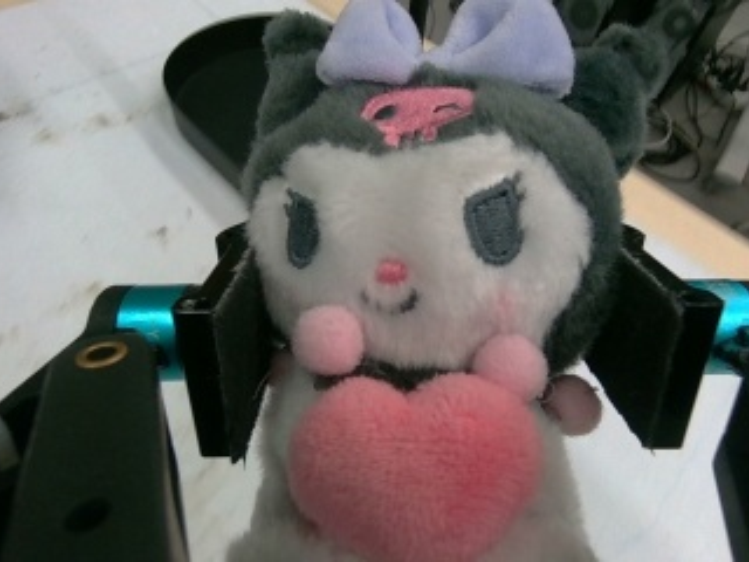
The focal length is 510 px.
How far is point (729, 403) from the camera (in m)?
0.273
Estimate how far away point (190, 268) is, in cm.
29.3
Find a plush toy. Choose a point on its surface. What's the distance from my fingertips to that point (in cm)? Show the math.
Where the fingertips would meet: at (423, 310), depth ≈ 11.2 cm
Plush toy: at (441, 160), depth ≈ 7.8 cm
Forward = object depth - fingertip depth = 7.8 - 11.2 = -3.4 cm
Right of the fingertips ≈ 0.0 cm
Down from the fingertips ≈ -2.5 cm
Total distance = sqrt(forward^2 + right^2 + down^2) = sqrt((-3.4)^2 + 0.0^2 + (-2.5)^2) = 4.2 cm
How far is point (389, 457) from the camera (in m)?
0.064
